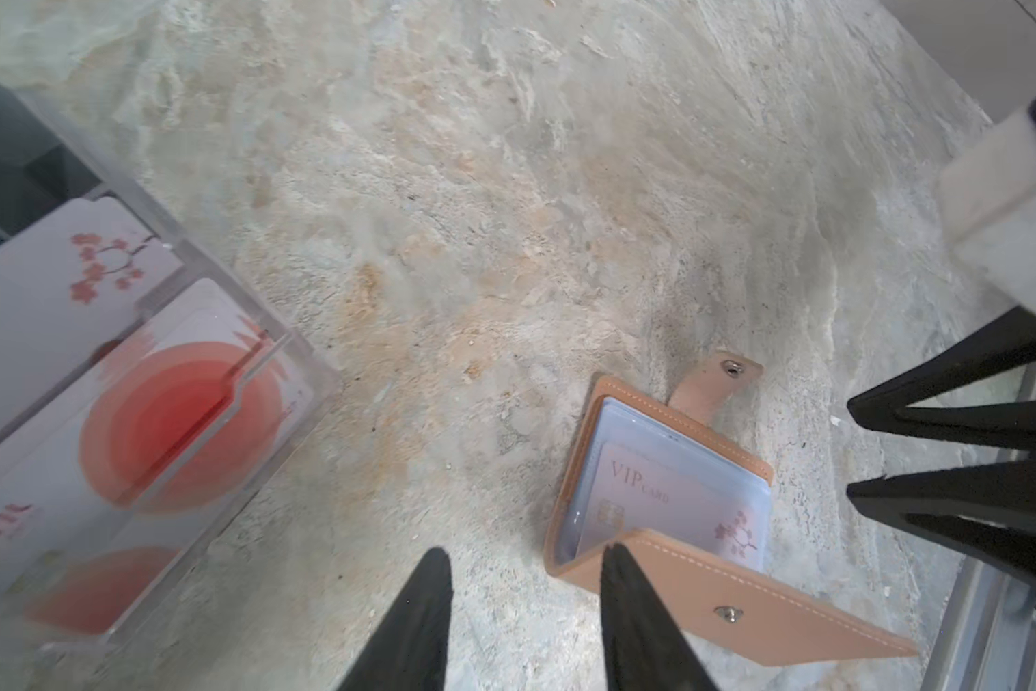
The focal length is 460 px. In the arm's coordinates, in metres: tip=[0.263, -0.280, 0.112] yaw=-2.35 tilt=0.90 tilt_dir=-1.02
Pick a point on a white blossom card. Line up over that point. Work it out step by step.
White blossom card: at (33, 298)
Where the gripper would land: (457, 536)
Error right in the picture ≈ -0.125 m
Error up in the picture ≈ 0.058 m
Picture right, in the arm's axes = (cos(yaw), sin(yaw)) = (cos(-2.35), sin(-2.35)) = (-0.703, -0.711)
Picture up, in the arm's axes = (-sin(yaw), cos(yaw)) = (0.711, -0.703)
Move = error right · picture right + error up · picture up = -0.125 · (-0.703, -0.711) + 0.058 · (0.711, -0.703) = (0.129, 0.048) m
Target = tip + move = (0.263, -0.280) + (0.129, 0.048) = (0.392, -0.232) m
Distance to move = √(0.129² + 0.048²) = 0.138 m
Lined up to begin with (within 0.02 m)? 0.138 ≥ 0.02, so no
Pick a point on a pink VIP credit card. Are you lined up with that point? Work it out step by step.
Pink VIP credit card: at (672, 498)
Where the gripper would land: (457, 536)
Error right in the picture ≈ 0.095 m
Error up in the picture ≈ 0.014 m
Picture right, in the arm's axes = (cos(yaw), sin(yaw)) = (cos(-2.35), sin(-2.35)) = (-0.703, -0.711)
Picture up, in the arm's axes = (-sin(yaw), cos(yaw)) = (0.711, -0.703)
Move = error right · picture right + error up · picture up = 0.095 · (-0.703, -0.711) + 0.014 · (0.711, -0.703) = (-0.057, -0.077) m
Target = tip + move = (0.263, -0.280) + (-0.057, -0.077) = (0.206, -0.357) m
Distance to move = √((-0.057)² + (-0.077)²) = 0.096 m
Lined up (within 0.02 m)? 0.096 ≥ 0.02, so no
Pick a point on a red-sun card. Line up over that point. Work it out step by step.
Red-sun card: at (176, 425)
Where the gripper would land: (457, 536)
Error right in the picture ≈ -0.094 m
Error up in the picture ≈ 0.032 m
Picture right, in the arm's axes = (cos(yaw), sin(yaw)) = (cos(-2.35), sin(-2.35)) = (-0.703, -0.711)
Picture up, in the arm's axes = (-sin(yaw), cos(yaw)) = (0.711, -0.703)
Move = error right · picture right + error up · picture up = -0.094 · (-0.703, -0.711) + 0.032 · (0.711, -0.703) = (0.089, 0.044) m
Target = tip + move = (0.263, -0.280) + (0.089, 0.044) = (0.352, -0.236) m
Distance to move = √(0.089² + 0.044²) = 0.099 m
Lined up to begin with (within 0.02 m)? 0.099 ≥ 0.02, so no
